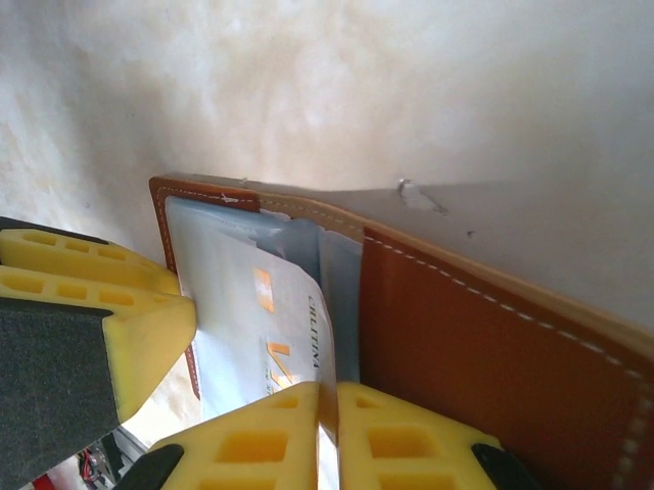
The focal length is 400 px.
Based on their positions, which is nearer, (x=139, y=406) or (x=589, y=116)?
(x=589, y=116)

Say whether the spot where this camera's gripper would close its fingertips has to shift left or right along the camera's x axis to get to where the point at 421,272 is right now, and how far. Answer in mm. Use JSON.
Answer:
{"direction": "right", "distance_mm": 18}

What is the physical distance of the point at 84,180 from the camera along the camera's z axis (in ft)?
0.635

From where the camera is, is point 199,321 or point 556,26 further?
point 199,321

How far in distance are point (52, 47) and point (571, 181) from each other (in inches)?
7.94

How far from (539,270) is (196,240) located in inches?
3.95

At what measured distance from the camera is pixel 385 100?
8.6 cm

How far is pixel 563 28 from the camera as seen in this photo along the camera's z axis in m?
0.063

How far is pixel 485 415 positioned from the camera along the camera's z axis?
2.83 inches

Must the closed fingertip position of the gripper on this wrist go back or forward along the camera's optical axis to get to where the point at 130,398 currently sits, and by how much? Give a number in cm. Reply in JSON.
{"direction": "forward", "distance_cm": 2.4}

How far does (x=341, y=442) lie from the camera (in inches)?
2.58

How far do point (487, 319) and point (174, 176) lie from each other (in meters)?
0.118

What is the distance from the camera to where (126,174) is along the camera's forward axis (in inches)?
6.54

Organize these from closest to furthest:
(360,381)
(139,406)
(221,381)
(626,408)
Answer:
(626,408) → (360,381) → (139,406) → (221,381)

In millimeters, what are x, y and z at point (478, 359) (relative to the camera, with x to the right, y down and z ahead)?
(28, 20, 73)

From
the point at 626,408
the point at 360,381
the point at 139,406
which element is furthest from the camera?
the point at 139,406

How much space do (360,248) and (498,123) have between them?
0.038 metres

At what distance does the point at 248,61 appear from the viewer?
10.5 cm

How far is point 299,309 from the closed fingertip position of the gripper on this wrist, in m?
0.022

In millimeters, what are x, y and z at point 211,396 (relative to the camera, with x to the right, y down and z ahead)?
(-45, 57, 156)

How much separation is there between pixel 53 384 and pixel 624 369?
0.411 feet

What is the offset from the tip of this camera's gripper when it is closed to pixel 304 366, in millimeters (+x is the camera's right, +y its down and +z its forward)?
(-6, -6, 8)

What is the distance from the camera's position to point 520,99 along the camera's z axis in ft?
0.230

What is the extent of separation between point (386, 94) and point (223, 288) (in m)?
0.075

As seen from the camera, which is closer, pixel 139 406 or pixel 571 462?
pixel 571 462

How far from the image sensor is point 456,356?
0.076m

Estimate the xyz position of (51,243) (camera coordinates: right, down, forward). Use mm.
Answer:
(-101, -2, 146)
